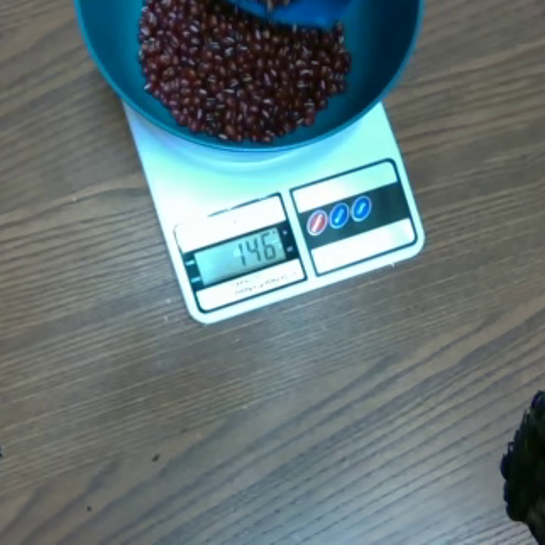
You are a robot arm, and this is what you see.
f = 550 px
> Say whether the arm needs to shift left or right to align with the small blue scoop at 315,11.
Right.
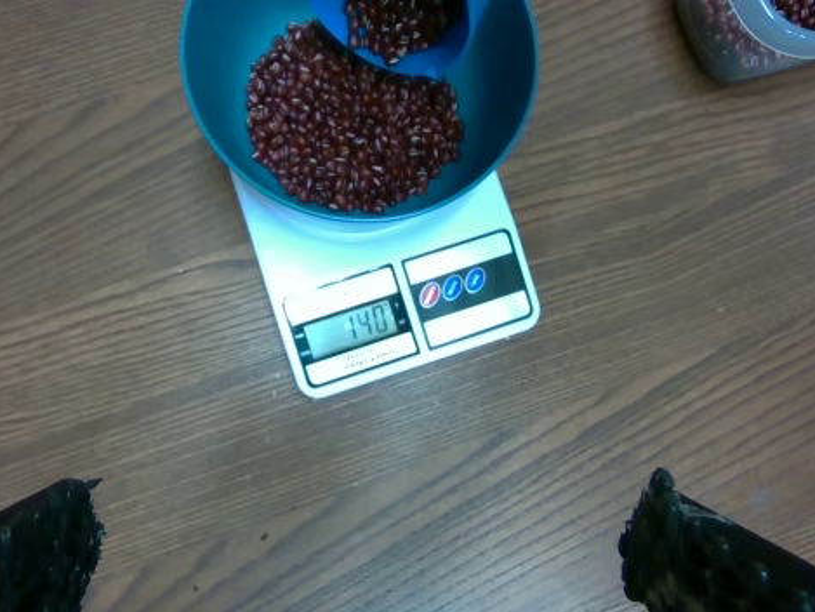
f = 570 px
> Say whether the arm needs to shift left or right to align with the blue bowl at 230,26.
Left.
